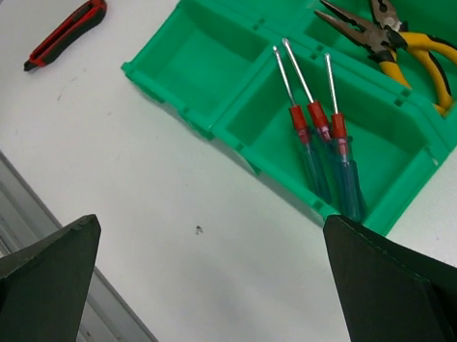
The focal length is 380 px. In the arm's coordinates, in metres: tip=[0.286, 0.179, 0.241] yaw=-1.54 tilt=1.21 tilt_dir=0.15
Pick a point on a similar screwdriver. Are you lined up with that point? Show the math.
Similar screwdriver: at (317, 180)
Spot straight below the gripper: (293, 270)
Error right in the picture ~ 0.032 m
Error up in the picture ~ 0.080 m
Picture right, in the arm's axes = (cos(yaw), sin(yaw)) = (cos(-1.54), sin(-1.54)) = (0.031, -1.000)
Picture up, in the arm's axes = (-sin(yaw), cos(yaw)) = (1.000, 0.031)
Move = error right * picture right + error up * picture up = 0.032 * (0.031, -1.000) + 0.080 * (1.000, 0.031) = (0.081, -0.030) m
New position = tip + move = (0.286, 0.179) + (0.081, -0.030) = (0.367, 0.149) m
Length of the move = sqrt(0.081**2 + (-0.030)**2) = 0.086 m
Lined up (within 0.02 m)? 0.086 >= 0.02, so no
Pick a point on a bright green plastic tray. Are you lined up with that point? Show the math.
Bright green plastic tray: at (207, 65)
Spot straight below the gripper: (293, 270)
Error right in the picture ~ -0.086 m
Error up in the picture ~ 0.254 m
Picture right, in the arm's axes = (cos(yaw), sin(yaw)) = (cos(-1.54), sin(-1.54)) = (0.031, -1.000)
Picture up, in the arm's axes = (-sin(yaw), cos(yaw)) = (1.000, 0.031)
Move = error right * picture right + error up * picture up = -0.086 * (0.031, -1.000) + 0.254 * (1.000, 0.031) = (0.251, 0.094) m
New position = tip + move = (0.286, 0.179) + (0.251, 0.094) = (0.537, 0.273) m
Length of the move = sqrt(0.251**2 + 0.094**2) = 0.268 m
Lined up (within 0.02 m)? 0.268 >= 0.02, so no
